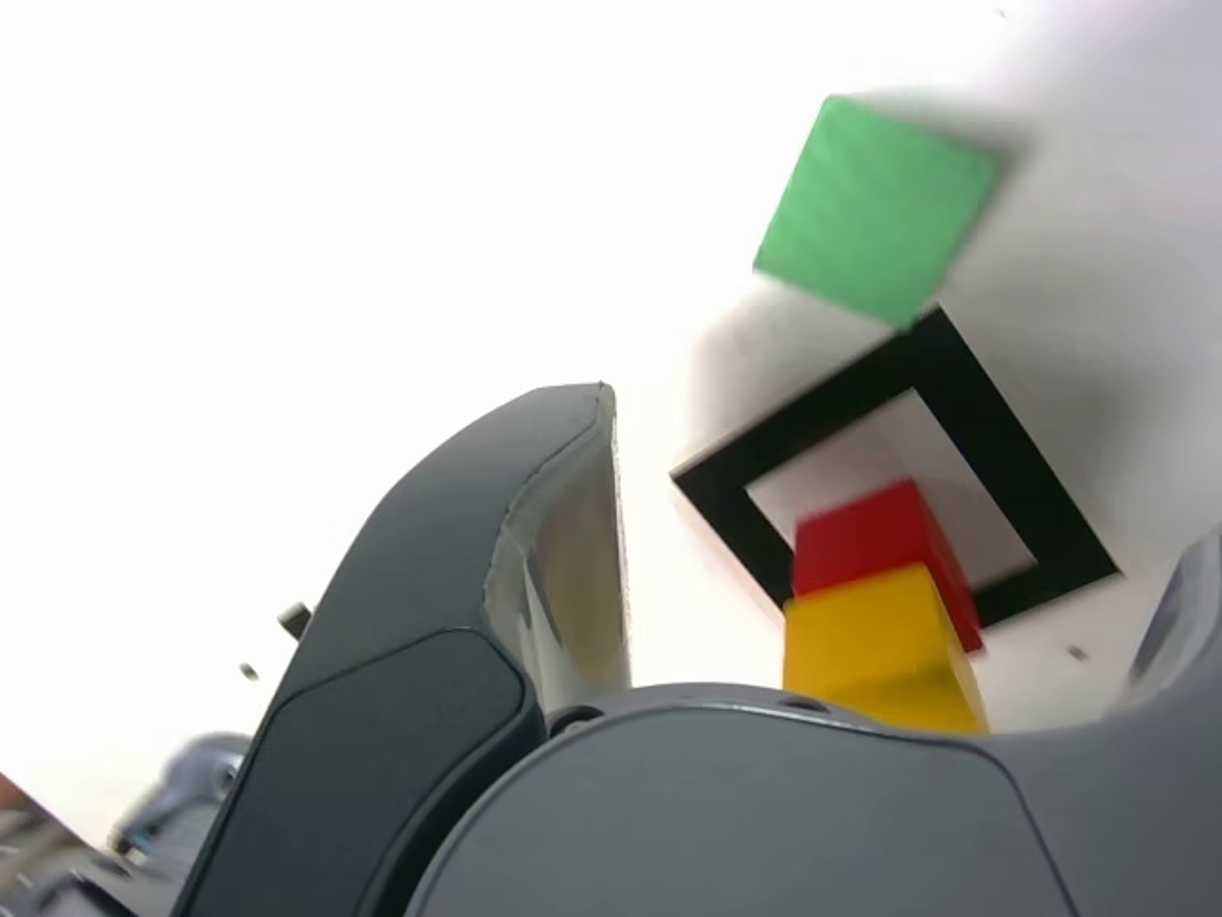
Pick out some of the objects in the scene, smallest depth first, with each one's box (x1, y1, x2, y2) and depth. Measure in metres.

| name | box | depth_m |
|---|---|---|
| green block | [754, 97, 999, 327] | 0.171 |
| yellow block | [783, 564, 987, 732] | 0.179 |
| black square frame | [672, 309, 1117, 627] | 0.213 |
| red block | [792, 480, 983, 651] | 0.215 |

